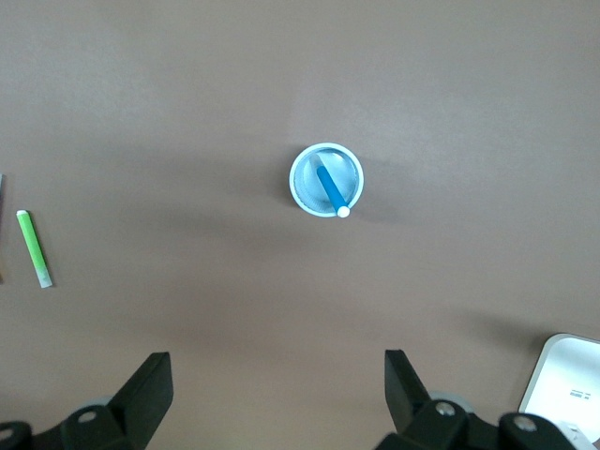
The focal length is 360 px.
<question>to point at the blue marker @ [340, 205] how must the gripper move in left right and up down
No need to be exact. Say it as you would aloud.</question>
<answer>right by fifty-eight millimetres, then up by fifty-three millimetres</answer>
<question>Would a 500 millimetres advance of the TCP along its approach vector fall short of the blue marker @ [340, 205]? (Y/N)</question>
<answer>N</answer>
